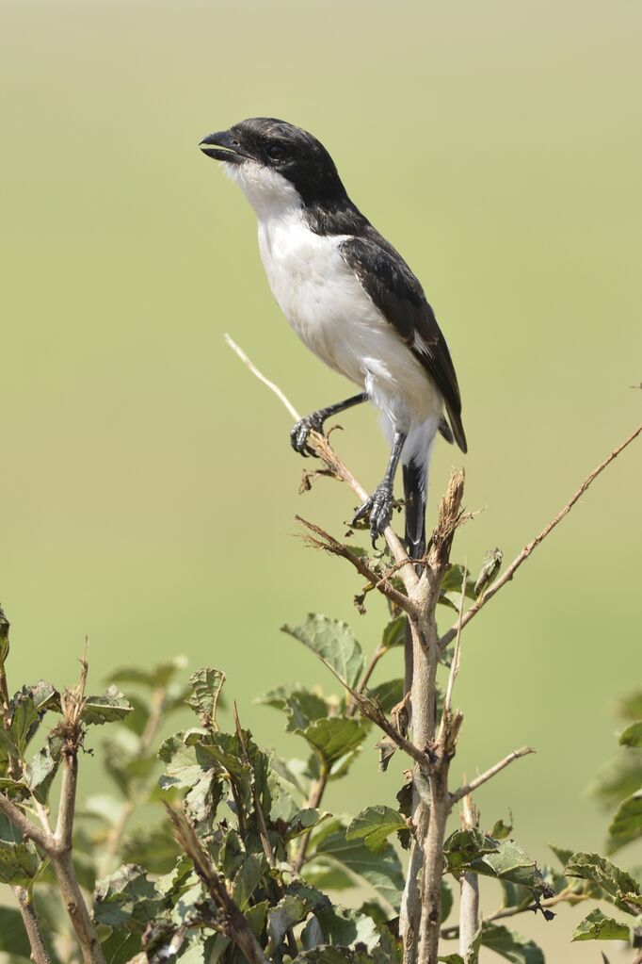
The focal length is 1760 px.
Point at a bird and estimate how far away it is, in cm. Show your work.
Pixel: (349, 305)
Edges: (261, 117), (419, 568)
Size in the image = √((419 - 261)² + (568 - 117)²) = 478 px
True size ≈ 16.5 cm
Distance from the camera = focal length × true size / size in the image = 1760 × 16.5 / 478 = 60.8 cm
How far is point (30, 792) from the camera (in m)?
0.347
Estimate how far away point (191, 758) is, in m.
0.363
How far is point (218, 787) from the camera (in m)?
0.359
